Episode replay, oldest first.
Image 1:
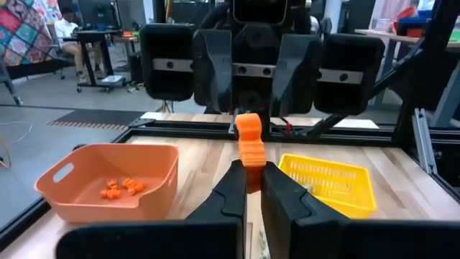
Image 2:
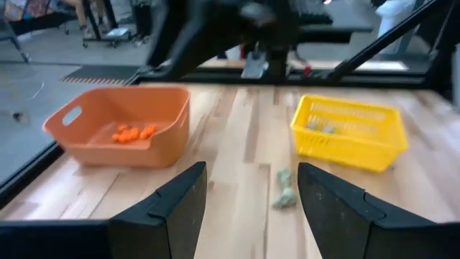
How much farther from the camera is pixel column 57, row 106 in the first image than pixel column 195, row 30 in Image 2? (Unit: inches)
123.4 inches
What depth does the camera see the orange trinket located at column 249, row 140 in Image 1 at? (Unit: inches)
4.1 inches
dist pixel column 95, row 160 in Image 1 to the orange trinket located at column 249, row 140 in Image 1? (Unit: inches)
18.0 inches
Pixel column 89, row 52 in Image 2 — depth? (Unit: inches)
142.4 inches
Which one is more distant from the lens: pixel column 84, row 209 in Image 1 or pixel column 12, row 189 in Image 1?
pixel column 12, row 189 in Image 1
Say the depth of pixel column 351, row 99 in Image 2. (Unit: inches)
20.1 inches
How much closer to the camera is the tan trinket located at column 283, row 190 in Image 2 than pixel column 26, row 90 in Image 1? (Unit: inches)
147.7 inches
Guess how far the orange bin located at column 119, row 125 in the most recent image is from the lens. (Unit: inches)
18.0 inches
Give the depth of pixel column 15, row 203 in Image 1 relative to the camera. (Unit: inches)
63.0 inches
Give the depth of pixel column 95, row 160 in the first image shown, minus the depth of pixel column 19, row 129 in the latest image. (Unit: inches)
-60.5 inches
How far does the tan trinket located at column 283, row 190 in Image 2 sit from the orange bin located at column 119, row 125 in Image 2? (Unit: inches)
13.4 inches
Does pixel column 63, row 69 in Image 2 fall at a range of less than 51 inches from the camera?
no
